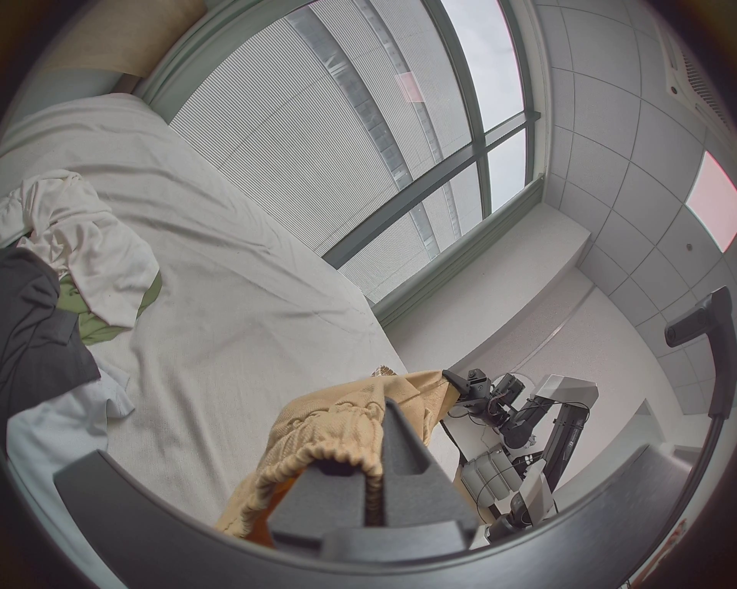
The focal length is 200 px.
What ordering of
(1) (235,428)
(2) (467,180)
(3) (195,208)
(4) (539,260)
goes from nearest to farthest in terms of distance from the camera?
(1) (235,428) → (3) (195,208) → (2) (467,180) → (4) (539,260)

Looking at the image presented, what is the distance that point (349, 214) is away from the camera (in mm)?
1384

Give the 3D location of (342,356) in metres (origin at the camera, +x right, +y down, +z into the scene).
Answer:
(-0.084, 0.209, 0.655)

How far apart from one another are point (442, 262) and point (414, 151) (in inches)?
42.08

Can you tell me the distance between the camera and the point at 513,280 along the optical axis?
73.99 inches

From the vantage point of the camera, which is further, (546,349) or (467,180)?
(546,349)

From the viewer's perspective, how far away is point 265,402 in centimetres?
29.8

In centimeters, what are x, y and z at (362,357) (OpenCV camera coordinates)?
(-2.3, 25.3, 78.8)

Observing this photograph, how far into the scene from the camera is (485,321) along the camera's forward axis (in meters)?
1.877

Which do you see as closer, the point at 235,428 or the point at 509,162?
the point at 235,428

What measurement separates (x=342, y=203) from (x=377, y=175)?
12.71 inches

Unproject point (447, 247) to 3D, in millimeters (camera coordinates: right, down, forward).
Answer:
(848, -509, 1991)

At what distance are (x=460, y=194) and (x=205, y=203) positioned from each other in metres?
1.884

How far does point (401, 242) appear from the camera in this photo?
168.4cm

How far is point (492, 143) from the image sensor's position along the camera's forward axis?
126.9 centimetres

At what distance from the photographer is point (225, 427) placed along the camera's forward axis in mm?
207

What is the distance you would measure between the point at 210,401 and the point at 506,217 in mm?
2671

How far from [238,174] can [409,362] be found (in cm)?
216.9

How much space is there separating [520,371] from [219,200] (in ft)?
10.372

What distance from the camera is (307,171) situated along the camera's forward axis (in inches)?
40.95

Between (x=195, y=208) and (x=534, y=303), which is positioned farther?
(x=534, y=303)

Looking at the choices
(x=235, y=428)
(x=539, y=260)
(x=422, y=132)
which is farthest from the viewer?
(x=539, y=260)

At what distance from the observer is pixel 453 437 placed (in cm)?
209.2
